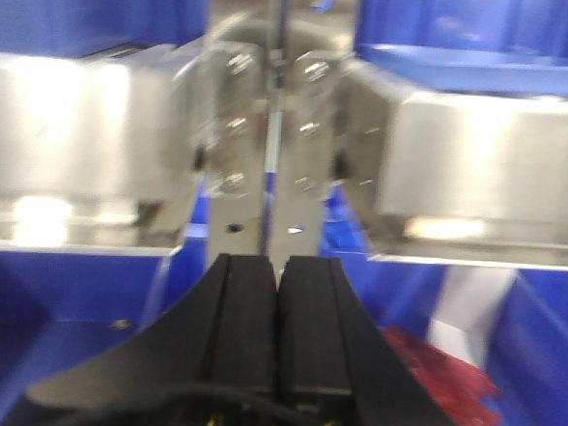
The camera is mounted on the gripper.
From the viewpoint of this photo, the spot at column 260, row 375 is 7.6 cm away.
Between the spot at column 261, row 145 and the spot at column 516, row 163, the one more in the foreground is the spot at column 516, row 163.
The vector from the spot at column 236, row 292 to the spot at column 255, row 37 has a length of 22.9 cm.
Measured from the camera, the spot at column 439, row 225 is 26.4 cm away.
From the viewpoint of this photo, the spot at column 552, row 179 is 25.7 cm away.
In the comparison between the spot at column 255, row 37 and the spot at column 236, row 292, the closer to the camera is the spot at column 236, row 292.
The distance of the spot at column 516, row 163 from the spot at column 552, row 179 is about 2.2 cm.
The vector from the spot at column 439, row 225 to the spot at column 260, row 375 has a length of 20.9 cm.
